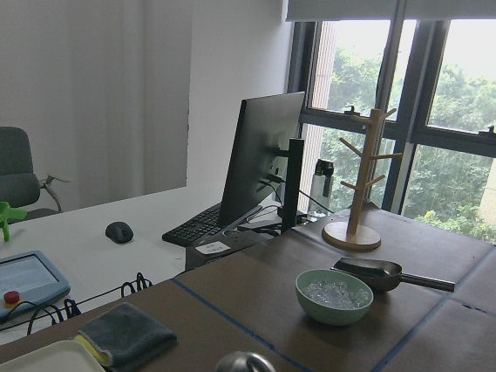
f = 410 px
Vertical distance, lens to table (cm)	43.0
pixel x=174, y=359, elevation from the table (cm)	0.0
